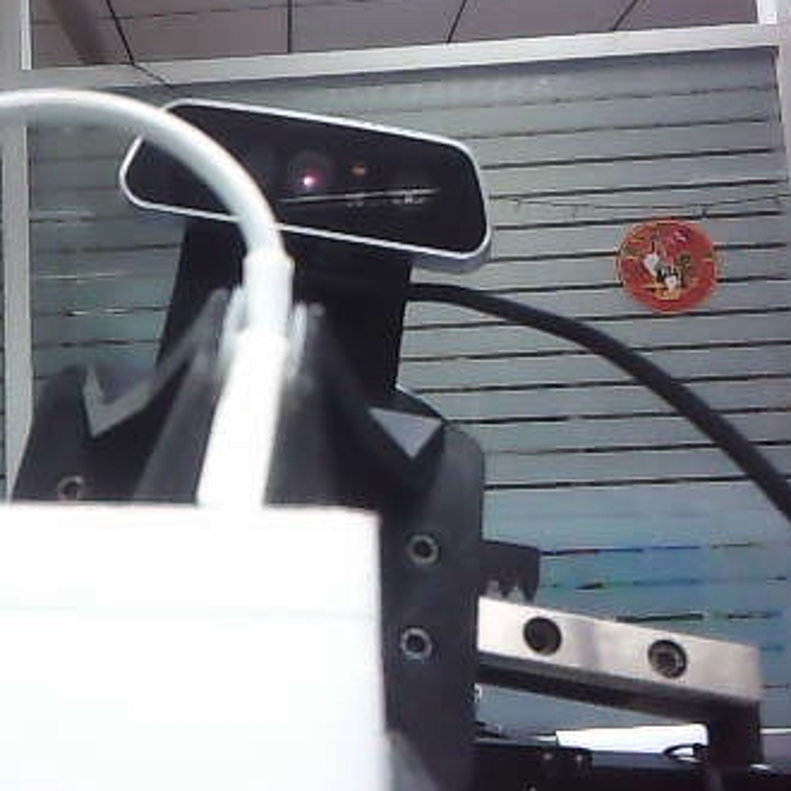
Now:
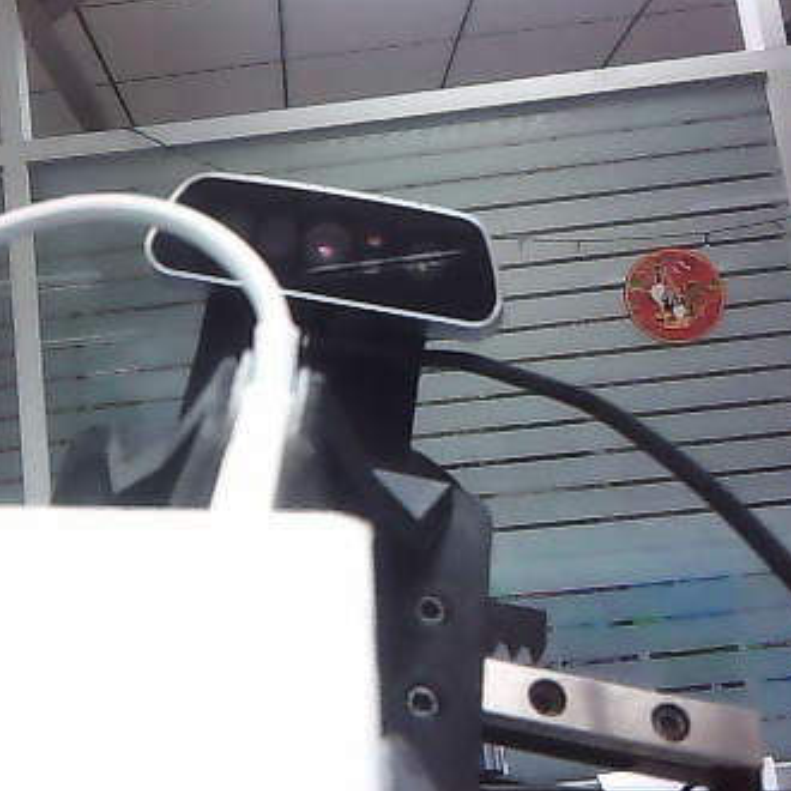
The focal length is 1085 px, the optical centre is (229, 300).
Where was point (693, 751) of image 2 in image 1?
moved
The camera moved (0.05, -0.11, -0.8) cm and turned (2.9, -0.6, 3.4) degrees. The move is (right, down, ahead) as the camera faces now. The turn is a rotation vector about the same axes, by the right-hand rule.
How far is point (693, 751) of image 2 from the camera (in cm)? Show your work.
Same point in image 1: it moved, so can't triangulate
Depth by eye ~ 18.2 cm
